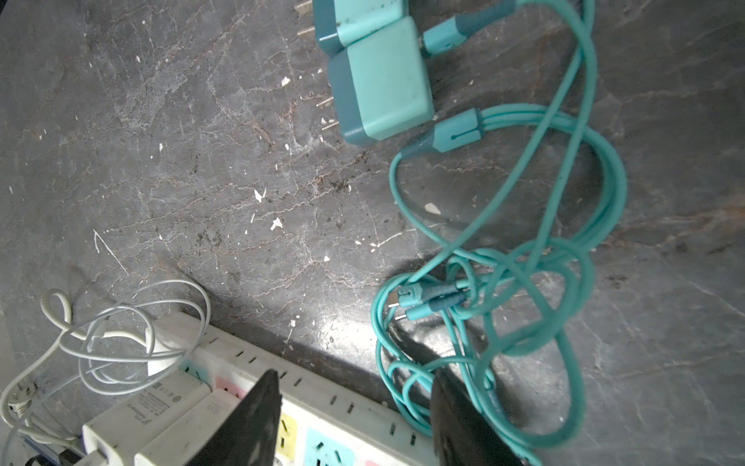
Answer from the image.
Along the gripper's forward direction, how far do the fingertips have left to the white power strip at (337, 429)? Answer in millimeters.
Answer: 32 mm.
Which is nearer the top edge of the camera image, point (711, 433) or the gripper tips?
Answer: The gripper tips.
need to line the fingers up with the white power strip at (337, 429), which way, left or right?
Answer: Left.
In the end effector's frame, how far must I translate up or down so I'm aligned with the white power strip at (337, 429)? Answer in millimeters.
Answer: Down: 89 mm.
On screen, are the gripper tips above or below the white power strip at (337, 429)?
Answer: Above.
